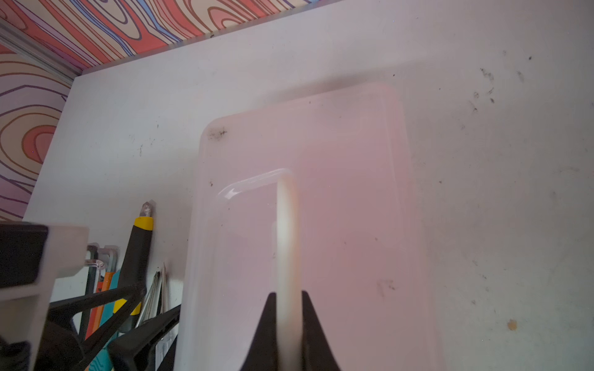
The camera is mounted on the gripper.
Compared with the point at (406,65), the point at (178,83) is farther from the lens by 5.4 inches.
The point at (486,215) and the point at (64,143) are 29.4 inches apart.
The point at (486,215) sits 7.5 inches from the camera.
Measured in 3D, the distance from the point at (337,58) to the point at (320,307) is 11.5 inches.
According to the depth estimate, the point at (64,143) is 18.4 inches from the camera.
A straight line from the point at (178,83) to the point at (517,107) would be 18.9 inches long.
